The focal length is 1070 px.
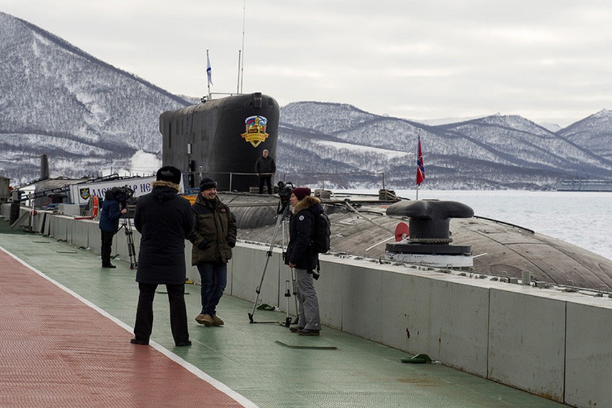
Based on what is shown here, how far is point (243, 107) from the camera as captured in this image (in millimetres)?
33429

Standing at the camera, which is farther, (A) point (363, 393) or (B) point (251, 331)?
(B) point (251, 331)

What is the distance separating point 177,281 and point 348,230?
14.5 meters

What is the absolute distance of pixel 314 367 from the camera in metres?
10.8

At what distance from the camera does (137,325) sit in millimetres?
11967

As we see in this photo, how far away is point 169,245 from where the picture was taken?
12193 mm

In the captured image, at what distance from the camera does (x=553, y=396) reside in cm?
923

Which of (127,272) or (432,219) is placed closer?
(432,219)

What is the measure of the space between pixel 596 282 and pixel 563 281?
0.65 metres

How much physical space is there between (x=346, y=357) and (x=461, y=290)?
1.58m

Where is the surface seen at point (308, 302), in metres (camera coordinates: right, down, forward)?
(0.03, 1.21, 13.24)

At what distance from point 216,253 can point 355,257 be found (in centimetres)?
211

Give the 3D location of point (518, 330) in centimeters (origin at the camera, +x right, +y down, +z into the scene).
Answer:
(194, 115, 979)

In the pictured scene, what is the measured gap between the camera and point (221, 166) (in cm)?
3443

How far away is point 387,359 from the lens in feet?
37.8

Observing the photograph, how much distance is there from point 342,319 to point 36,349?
436 centimetres

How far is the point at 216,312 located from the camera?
1576 cm

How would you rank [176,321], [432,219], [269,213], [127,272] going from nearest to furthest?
[176,321]
[432,219]
[127,272]
[269,213]

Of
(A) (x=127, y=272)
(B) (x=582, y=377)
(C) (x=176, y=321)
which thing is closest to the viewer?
(B) (x=582, y=377)

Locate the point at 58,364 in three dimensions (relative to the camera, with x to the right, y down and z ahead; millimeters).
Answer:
(-2339, 1522, 10122)

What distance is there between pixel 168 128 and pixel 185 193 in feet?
16.6

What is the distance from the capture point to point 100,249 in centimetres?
2860
